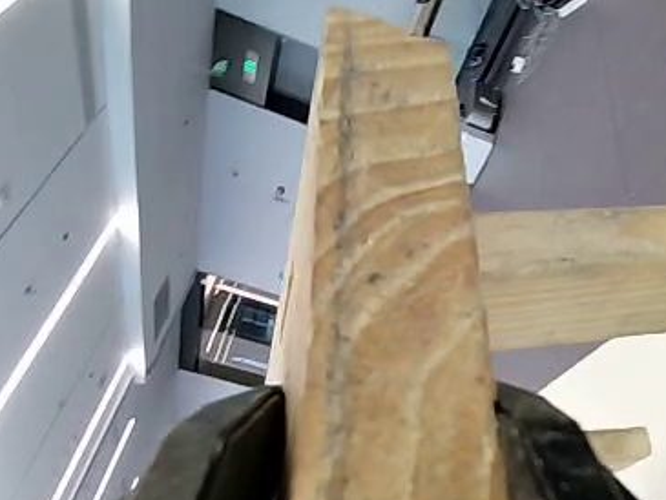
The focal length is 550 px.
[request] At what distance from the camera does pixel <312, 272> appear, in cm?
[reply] approx. 8.7 centimeters
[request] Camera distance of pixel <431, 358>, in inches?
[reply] approx. 3.0 inches
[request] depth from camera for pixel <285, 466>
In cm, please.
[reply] approx. 7.3 centimeters
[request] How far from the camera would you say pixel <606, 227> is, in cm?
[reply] approx. 13.1 centimeters
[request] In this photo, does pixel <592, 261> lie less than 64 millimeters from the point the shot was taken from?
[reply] no
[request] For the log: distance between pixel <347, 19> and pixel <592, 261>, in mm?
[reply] approx. 79 millimeters
